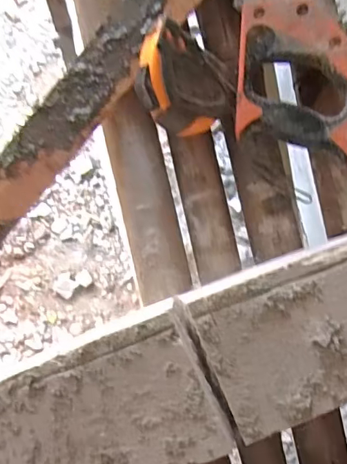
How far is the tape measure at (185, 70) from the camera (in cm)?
46.6
